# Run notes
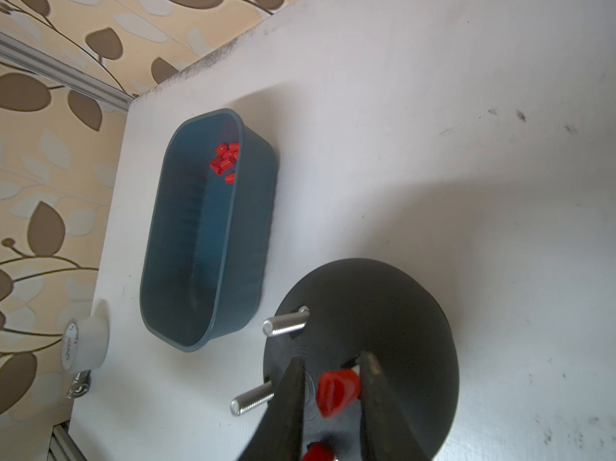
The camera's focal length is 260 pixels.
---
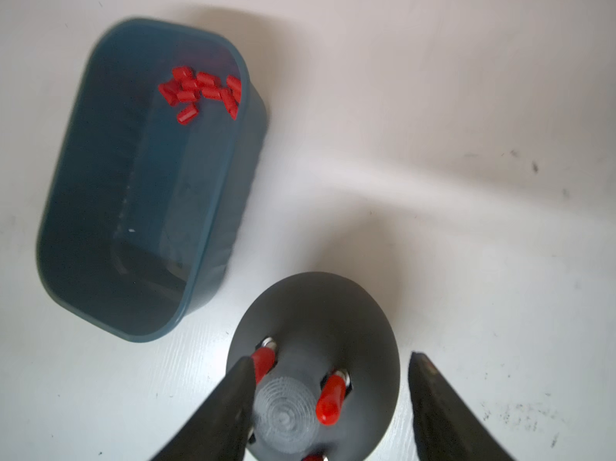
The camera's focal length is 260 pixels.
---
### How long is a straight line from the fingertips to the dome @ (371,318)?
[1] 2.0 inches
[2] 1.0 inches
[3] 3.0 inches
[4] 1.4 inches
[3] 3.0 inches

